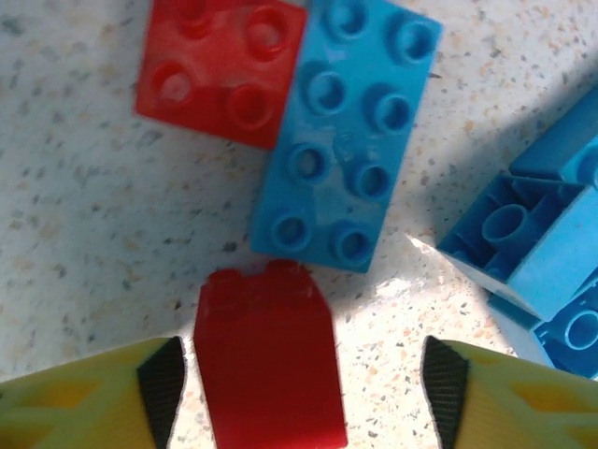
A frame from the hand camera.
Tell me the distance from the camera to the surface at 201,159. Answer in a sentence.
Answer: From the viewpoint of this photo, the surface at 201,159 is 9.9 centimeters away.
Quick one: depth of the surface at 154,55? Answer in a sentence.
Answer: Measured from the camera, the surface at 154,55 is 7.5 centimeters away.
What distance separates the surface at 64,241 from the camera? Answer in a sentence.
Answer: The surface at 64,241 appears at a camera distance of 9.7 centimeters.
How distant is the surface at 333,39 from the surface at 231,373? Answer in a sentence.
Answer: The segment joining the surface at 231,373 and the surface at 333,39 has a length of 7.8 centimeters.
what's the real distance the surface at 161,189 to the surface at 154,55
Answer in a sentence.
Answer: distance from the surface at 161,189 to the surface at 154,55 is roughly 3.6 centimeters
Need depth of the surface at 257,313 from the camera. Answer in a sentence.
Answer: Judging by eye, the surface at 257,313 is 8.5 centimeters from the camera.
